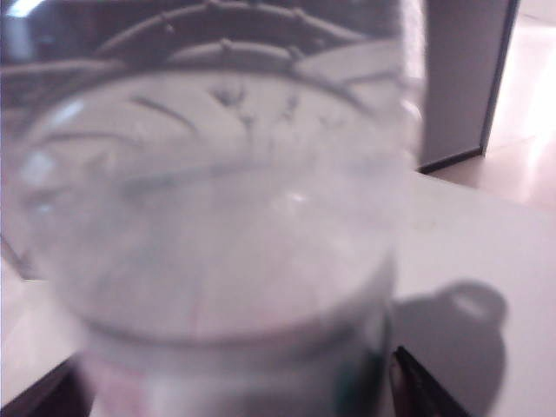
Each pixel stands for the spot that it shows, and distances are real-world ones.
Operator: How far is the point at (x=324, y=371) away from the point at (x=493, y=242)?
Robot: 159 millimeters
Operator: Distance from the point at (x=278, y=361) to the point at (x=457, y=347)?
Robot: 91 millimeters
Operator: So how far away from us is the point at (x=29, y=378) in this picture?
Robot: 196 millimeters
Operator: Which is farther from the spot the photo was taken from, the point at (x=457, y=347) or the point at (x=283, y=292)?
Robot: the point at (x=283, y=292)
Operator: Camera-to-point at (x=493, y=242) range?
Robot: 275 millimeters
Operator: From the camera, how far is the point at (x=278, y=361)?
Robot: 197 millimeters
